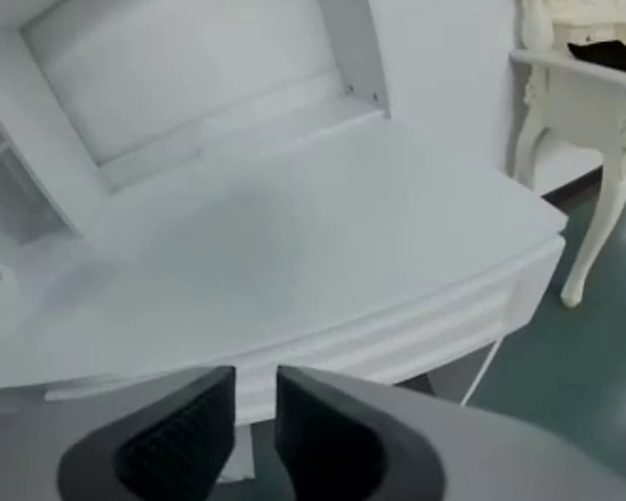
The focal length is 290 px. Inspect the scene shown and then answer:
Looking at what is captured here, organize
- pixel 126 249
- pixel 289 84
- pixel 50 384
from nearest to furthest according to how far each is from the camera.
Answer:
1. pixel 50 384
2. pixel 126 249
3. pixel 289 84

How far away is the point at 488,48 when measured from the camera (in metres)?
0.71

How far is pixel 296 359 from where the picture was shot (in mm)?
250

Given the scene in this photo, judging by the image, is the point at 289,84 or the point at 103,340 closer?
the point at 103,340

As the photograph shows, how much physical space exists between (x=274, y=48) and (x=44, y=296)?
2.341 feet

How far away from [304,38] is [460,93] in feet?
1.67

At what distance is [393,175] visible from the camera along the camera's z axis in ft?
1.26

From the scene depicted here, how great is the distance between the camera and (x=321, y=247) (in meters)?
0.32

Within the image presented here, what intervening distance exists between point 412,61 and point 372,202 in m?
0.59

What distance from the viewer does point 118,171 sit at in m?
0.63

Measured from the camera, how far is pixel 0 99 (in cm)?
29.3

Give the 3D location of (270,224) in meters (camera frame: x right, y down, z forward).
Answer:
(-0.055, -0.033, 0.369)

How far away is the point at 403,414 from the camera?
0.07m

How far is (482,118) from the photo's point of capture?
856 millimetres

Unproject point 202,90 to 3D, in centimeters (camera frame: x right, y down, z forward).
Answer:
(-25.5, -38.6, 58.9)

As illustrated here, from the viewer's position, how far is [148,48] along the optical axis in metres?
0.49

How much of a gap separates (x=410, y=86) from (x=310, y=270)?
70.2 centimetres

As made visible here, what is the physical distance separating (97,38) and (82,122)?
0.22 meters

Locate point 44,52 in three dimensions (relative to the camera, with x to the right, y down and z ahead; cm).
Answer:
(-61.6, -47.3, 40.0)

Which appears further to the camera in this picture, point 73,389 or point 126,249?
point 126,249

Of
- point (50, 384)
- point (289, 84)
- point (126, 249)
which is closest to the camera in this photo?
point (50, 384)

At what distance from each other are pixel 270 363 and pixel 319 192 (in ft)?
0.79
